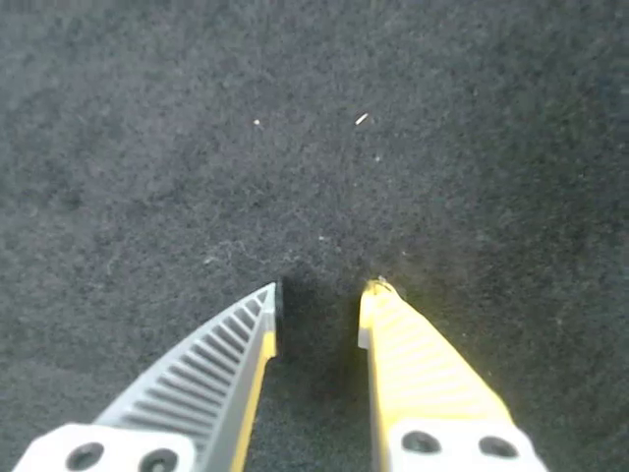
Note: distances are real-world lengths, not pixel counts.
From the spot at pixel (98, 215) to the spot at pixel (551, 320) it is 4.7 in.
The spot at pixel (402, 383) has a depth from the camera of 3.3 in.
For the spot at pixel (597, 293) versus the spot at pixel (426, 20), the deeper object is the spot at pixel (597, 293).
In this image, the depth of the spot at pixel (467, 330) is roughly 4.8 in.
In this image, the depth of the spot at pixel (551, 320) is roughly 4.7 in.
